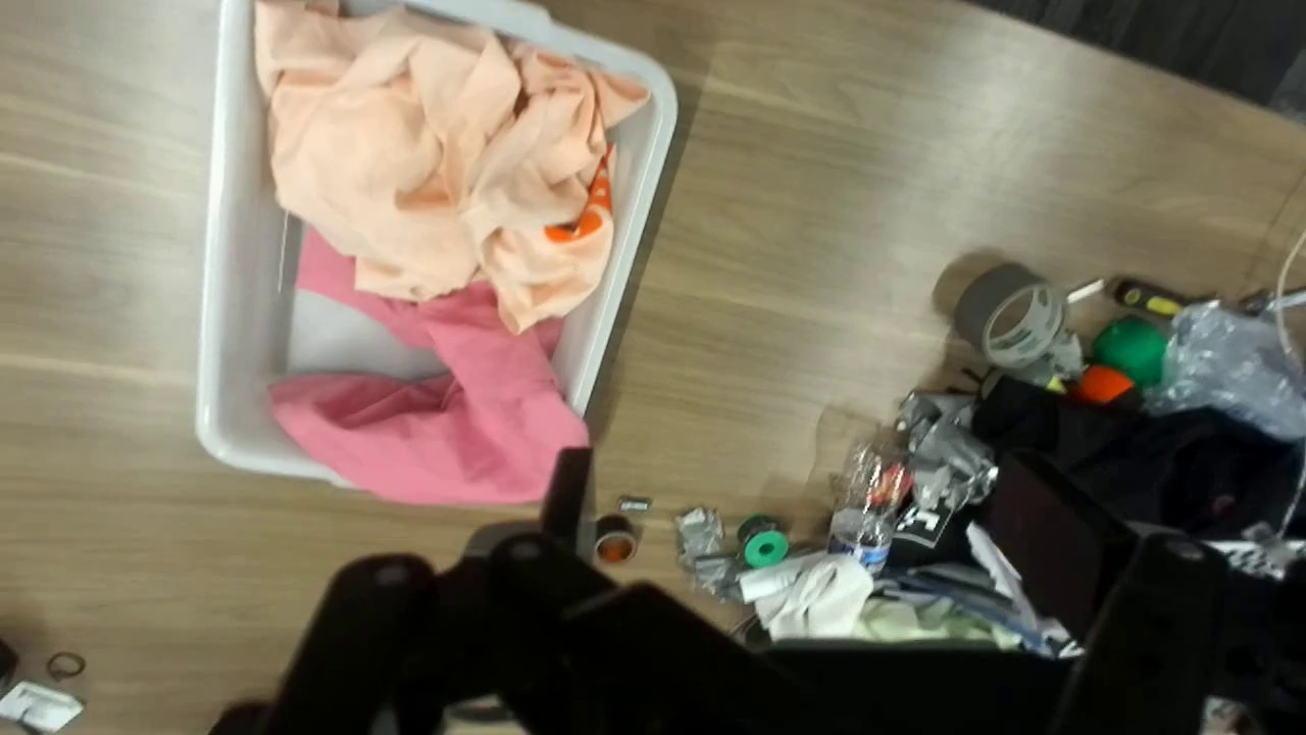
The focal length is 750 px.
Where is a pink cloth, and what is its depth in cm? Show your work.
Position in the image: (455, 437)
Edges: (397, 501), (461, 290)
Size in pixels = √((461 - 397)² + (501 - 290)²) = 220 px
Actual size ≈ 17.2 cm
Distance from the camera = focal length × actual size / size in pixels = 750 × 17.2 / 220 = 58.6 cm
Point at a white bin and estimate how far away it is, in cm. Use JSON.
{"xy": [273, 330], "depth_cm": 60.2}
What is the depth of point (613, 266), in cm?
54.0
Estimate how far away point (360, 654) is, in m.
0.09
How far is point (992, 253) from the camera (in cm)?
70.4
